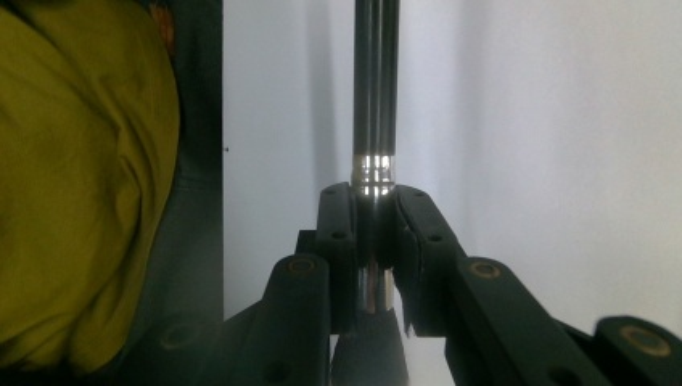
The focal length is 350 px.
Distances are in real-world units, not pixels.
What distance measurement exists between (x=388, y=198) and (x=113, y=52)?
26.9 centimetres

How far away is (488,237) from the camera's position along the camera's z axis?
176 millimetres

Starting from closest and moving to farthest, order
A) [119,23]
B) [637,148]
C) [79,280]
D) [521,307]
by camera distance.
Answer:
[521,307] → [637,148] → [79,280] → [119,23]

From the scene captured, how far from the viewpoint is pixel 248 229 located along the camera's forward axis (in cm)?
18.4

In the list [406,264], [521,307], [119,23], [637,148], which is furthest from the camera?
[119,23]

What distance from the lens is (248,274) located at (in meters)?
0.185

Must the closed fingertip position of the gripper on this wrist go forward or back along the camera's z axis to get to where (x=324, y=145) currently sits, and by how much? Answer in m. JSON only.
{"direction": "forward", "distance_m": 0.069}

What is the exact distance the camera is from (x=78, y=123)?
234 millimetres

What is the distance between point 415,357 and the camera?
180 mm

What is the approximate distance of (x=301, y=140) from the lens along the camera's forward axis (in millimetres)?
182

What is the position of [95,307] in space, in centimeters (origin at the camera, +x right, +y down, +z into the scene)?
(-17.7, 8.4, 25.1)

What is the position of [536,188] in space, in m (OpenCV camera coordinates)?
(0.098, -0.001, 0.174)

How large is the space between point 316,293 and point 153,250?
246mm

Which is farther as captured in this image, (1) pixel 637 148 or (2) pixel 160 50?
(2) pixel 160 50

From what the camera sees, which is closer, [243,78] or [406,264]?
[406,264]

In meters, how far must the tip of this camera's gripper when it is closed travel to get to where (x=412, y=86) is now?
0.093

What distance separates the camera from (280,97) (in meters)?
0.182

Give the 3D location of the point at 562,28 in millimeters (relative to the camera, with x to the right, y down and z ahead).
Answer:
(110, -81, 172)

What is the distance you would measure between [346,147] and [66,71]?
21.2 centimetres

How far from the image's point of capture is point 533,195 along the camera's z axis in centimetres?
17.4

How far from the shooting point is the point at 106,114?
25.0cm

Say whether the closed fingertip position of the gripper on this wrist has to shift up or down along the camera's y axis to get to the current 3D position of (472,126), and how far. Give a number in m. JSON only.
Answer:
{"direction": "up", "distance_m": 0.040}

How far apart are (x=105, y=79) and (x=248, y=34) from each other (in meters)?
0.140

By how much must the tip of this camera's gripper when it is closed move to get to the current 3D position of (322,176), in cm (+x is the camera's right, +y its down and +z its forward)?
(-1.8, -1.5, 6.9)

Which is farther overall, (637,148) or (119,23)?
(119,23)

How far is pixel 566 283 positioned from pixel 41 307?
31.8 centimetres

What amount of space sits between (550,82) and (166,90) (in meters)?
0.260
